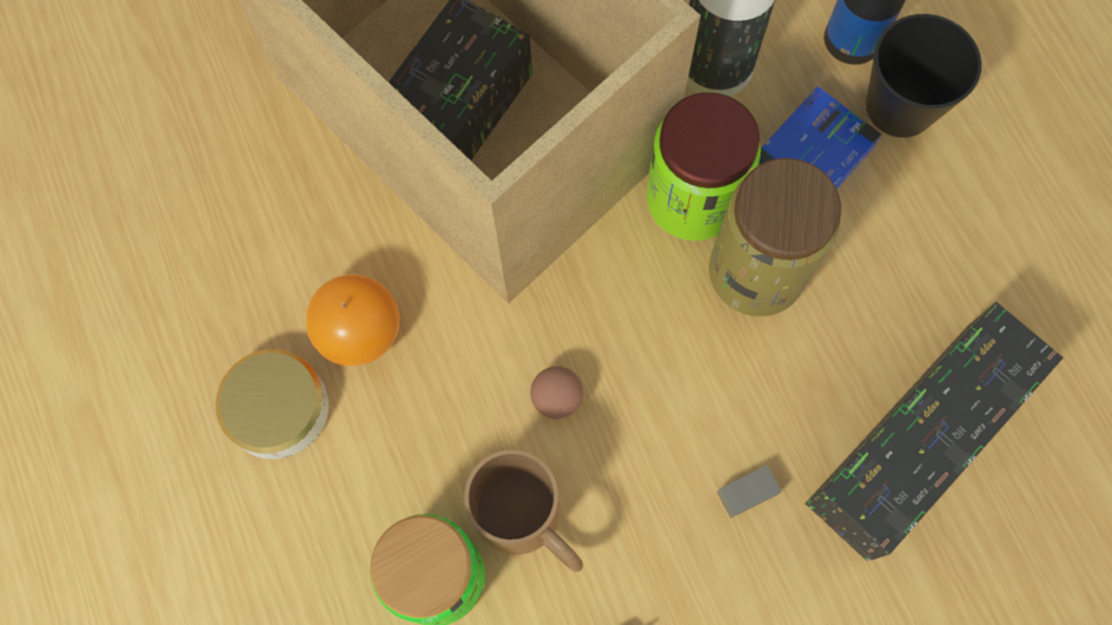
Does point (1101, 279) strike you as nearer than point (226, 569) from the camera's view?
No

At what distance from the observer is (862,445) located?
0.87m

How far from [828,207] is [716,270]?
0.427ft

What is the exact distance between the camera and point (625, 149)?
2.893ft

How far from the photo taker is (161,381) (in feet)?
3.08

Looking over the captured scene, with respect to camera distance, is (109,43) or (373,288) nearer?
(373,288)

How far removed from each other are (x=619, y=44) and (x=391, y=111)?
21.4cm

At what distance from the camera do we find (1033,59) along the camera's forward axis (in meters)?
1.02

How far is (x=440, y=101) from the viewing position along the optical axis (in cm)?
93.0

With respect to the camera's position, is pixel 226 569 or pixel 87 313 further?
pixel 87 313

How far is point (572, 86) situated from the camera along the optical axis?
1.01 m

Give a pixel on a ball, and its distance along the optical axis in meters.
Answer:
[557,392], 0.888 meters

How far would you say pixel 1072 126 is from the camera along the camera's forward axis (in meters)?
1.00

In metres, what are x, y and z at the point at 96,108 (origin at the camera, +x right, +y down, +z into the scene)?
(-0.411, -0.182, 1.012)

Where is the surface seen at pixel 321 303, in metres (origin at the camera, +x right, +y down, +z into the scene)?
(-0.185, -0.007, 0.889)

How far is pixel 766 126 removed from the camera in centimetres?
100.0

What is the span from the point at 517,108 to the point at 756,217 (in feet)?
0.93

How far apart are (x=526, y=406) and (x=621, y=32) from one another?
308 millimetres
